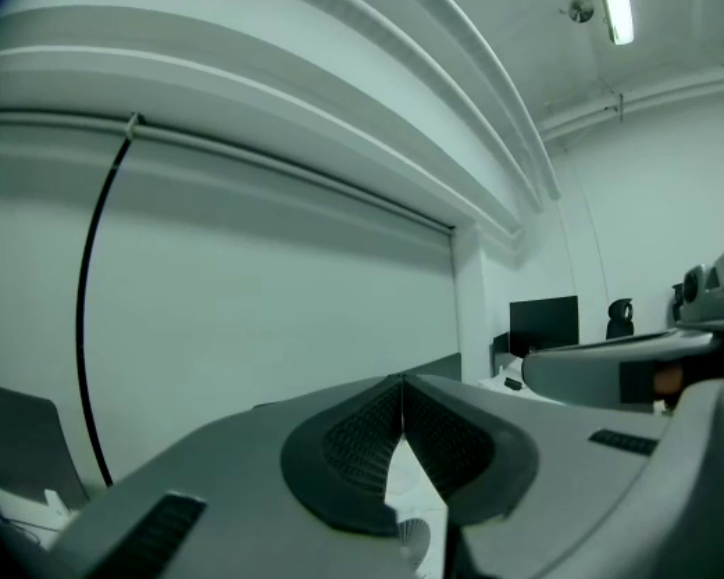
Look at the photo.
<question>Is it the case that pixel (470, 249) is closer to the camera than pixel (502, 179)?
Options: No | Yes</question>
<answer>Yes</answer>
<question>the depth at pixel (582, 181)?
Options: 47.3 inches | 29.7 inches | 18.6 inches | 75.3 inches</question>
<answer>47.3 inches</answer>
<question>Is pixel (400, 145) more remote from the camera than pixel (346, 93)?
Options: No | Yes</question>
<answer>Yes</answer>
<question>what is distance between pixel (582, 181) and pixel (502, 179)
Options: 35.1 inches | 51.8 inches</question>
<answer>35.1 inches</answer>
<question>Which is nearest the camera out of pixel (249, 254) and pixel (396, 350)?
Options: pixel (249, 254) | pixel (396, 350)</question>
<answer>pixel (249, 254)</answer>
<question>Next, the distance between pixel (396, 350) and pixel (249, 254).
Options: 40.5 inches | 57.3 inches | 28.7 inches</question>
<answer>28.7 inches</answer>
